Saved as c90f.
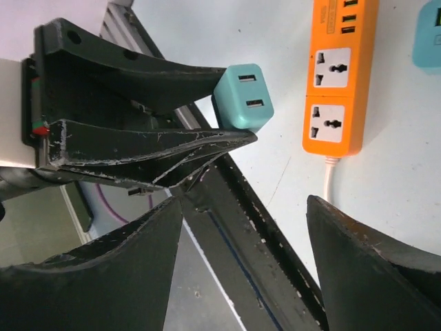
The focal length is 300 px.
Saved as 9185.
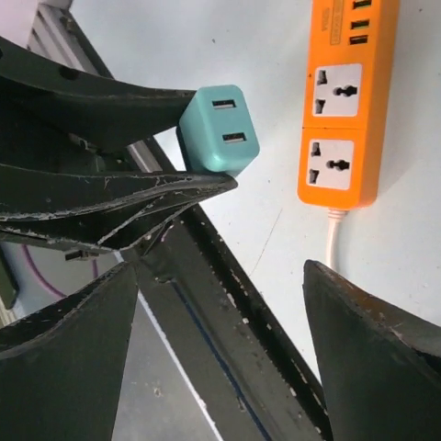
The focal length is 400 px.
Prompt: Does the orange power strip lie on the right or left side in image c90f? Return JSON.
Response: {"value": "right"}

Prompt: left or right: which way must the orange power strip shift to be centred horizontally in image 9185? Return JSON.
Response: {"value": "left"}

